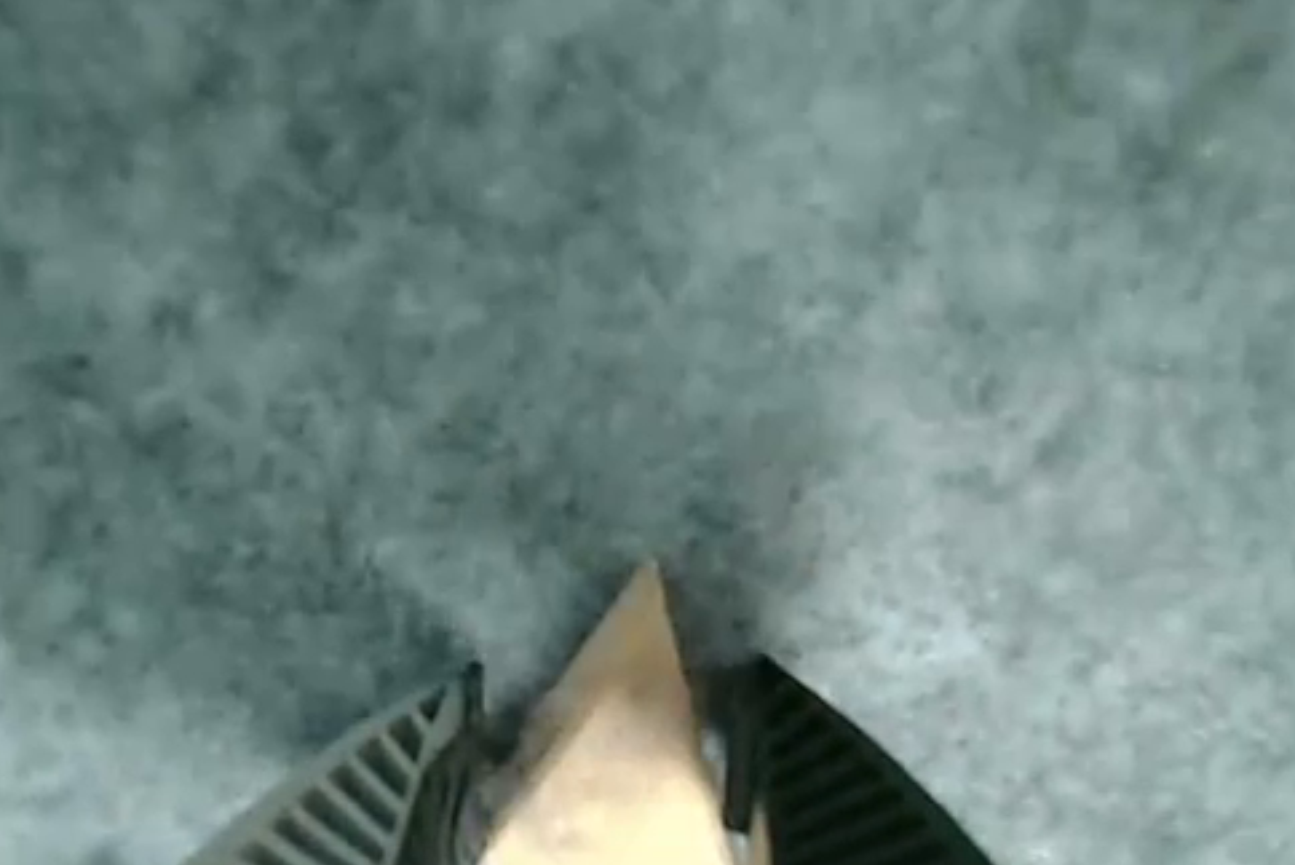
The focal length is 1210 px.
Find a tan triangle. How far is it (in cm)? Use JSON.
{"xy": [616, 788], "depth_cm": 12.0}
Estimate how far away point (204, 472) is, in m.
0.10
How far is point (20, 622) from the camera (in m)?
0.10
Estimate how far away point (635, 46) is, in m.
0.09
